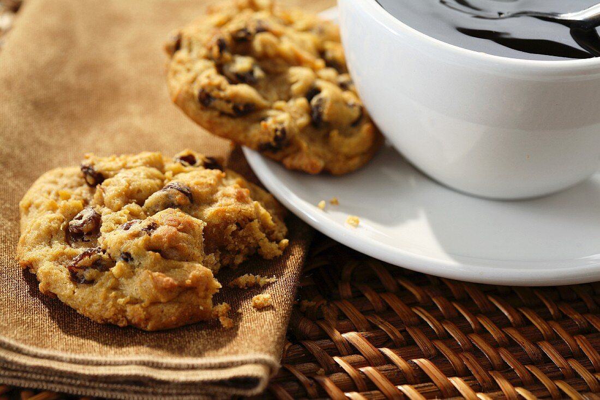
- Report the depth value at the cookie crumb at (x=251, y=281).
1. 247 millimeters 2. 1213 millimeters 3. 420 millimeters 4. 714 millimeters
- 1.
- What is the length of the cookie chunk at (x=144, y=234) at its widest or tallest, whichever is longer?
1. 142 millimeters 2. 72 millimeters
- 2.
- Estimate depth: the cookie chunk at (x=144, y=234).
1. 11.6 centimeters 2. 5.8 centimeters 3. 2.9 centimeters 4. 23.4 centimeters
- 4.
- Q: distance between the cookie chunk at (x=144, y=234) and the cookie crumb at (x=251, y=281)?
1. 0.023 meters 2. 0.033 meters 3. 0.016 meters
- 2.
